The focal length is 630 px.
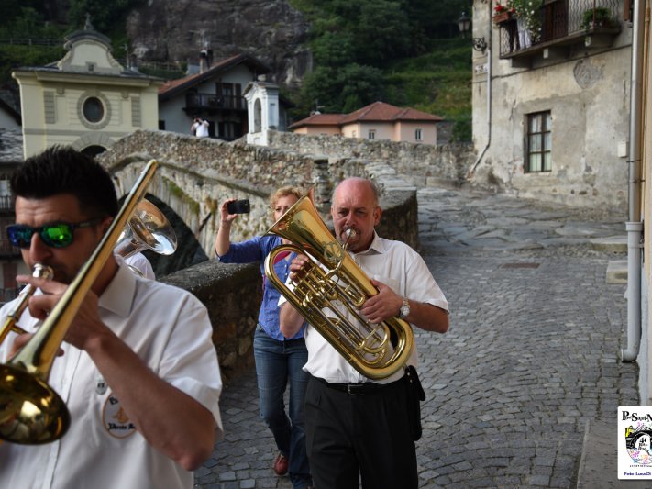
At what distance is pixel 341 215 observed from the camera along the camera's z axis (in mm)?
2844

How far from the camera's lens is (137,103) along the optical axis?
34.3 m

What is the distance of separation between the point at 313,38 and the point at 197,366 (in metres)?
60.8

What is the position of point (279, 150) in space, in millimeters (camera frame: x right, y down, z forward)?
(-976, -1950, 13109)

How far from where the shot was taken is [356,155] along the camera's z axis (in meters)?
22.1

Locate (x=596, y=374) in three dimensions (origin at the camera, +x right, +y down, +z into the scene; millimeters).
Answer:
(2116, 1019, 4965)

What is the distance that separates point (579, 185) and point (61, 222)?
622 inches

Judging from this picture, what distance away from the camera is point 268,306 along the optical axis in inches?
141

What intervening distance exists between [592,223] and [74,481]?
43.5 ft

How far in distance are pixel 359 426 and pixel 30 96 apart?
111 ft

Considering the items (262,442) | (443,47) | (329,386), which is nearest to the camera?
(329,386)

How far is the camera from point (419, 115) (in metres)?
35.5

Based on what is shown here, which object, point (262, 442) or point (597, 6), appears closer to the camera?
point (262, 442)

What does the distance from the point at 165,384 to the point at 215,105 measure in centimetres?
3971

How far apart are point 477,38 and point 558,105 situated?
161 inches

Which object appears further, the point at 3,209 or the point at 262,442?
the point at 3,209

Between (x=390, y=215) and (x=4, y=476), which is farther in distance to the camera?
(x=390, y=215)

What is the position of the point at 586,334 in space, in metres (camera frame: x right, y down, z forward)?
(2.47, 0.85, 6.02)

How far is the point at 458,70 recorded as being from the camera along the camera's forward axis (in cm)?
5390

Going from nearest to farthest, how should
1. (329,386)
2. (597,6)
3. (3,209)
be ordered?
(329,386), (597,6), (3,209)

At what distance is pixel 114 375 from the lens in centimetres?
139

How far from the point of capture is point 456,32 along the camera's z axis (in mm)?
60770

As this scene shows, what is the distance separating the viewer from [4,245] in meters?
34.1
